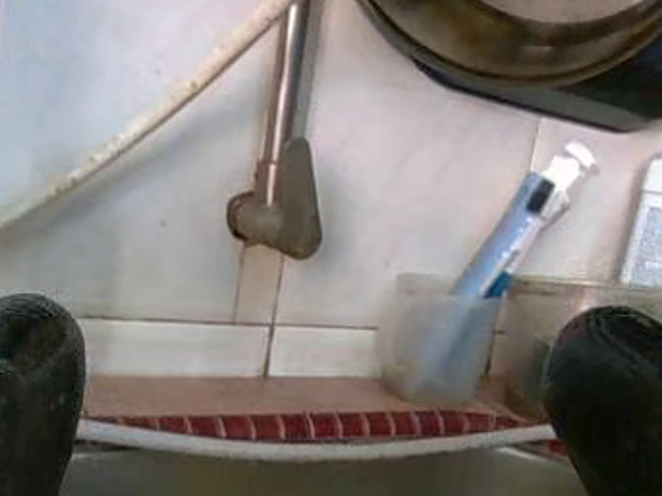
The distance from the camera to pixel 365,190 is 52.7 cm.
The z-distance from the camera to pixel 49,408 is 8.6 cm.
Taking depth into account, pixel 365,190 and pixel 188,329 are 15.0 cm apart.
